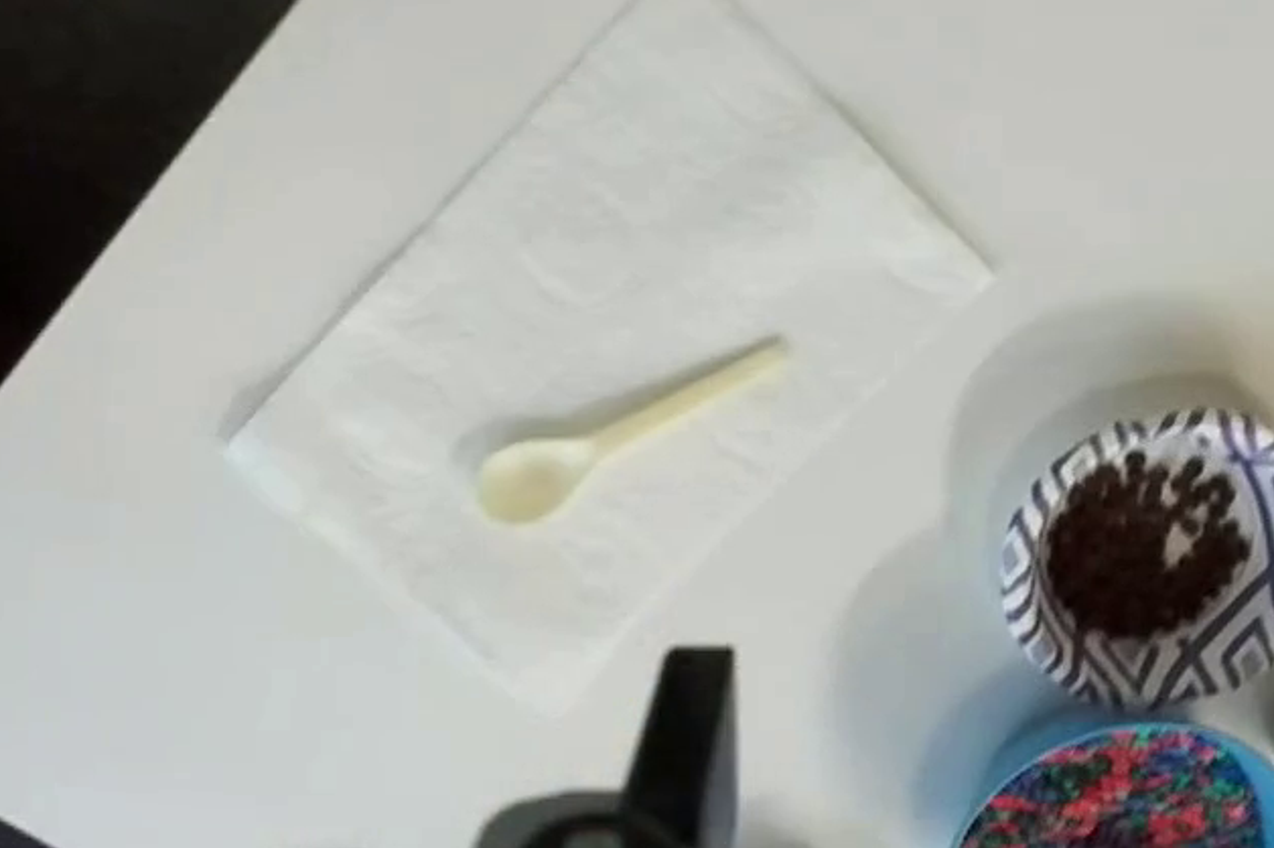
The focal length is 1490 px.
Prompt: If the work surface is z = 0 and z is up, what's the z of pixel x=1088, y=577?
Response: 2.9 centimetres

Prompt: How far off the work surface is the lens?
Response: 60.6 centimetres

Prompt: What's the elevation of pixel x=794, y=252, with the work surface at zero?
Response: 0.0 centimetres

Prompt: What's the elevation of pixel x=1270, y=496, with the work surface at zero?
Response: 3.6 centimetres

